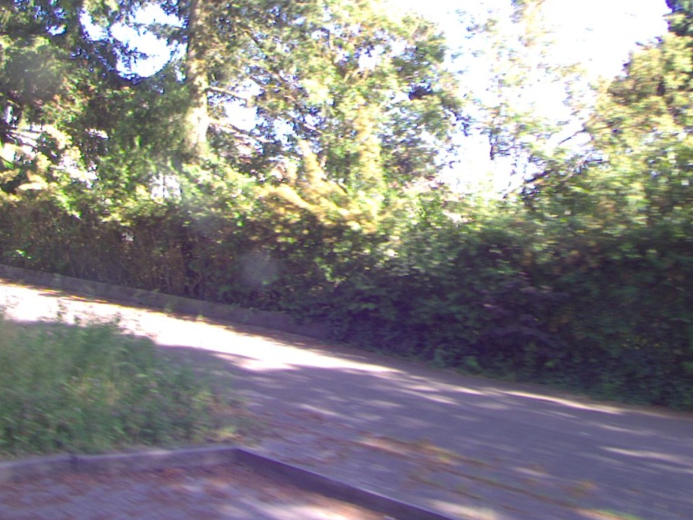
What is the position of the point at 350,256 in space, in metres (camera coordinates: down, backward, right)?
(-0.05, -9.93, 0.05)

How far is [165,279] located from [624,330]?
7428mm

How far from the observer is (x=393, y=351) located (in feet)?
31.0

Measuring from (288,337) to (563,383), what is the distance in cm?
384

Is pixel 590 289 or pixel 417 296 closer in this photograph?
pixel 590 289

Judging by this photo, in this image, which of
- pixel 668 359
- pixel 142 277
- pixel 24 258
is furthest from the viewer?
pixel 24 258

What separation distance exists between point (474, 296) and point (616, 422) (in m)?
2.66

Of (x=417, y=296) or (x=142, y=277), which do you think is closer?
(x=417, y=296)

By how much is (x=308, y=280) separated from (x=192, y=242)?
2448 mm

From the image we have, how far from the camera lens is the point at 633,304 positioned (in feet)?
26.3

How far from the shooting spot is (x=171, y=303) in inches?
456

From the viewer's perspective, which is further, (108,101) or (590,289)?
(108,101)

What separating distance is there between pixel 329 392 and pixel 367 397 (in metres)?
0.37

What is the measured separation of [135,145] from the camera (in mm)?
13184

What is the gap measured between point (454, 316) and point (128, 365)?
479 centimetres

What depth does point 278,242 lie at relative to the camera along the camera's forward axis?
10153mm

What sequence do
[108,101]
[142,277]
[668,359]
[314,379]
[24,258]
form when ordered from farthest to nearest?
[108,101], [24,258], [142,277], [668,359], [314,379]

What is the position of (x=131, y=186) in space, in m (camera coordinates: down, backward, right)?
(-1.32, -12.93, -4.03)

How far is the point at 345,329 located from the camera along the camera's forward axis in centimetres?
986

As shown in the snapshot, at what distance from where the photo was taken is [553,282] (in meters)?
8.27

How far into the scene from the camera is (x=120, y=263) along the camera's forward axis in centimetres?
1243

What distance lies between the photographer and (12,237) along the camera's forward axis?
15644 millimetres

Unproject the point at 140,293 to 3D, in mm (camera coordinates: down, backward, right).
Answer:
(566, -12070, -3613)
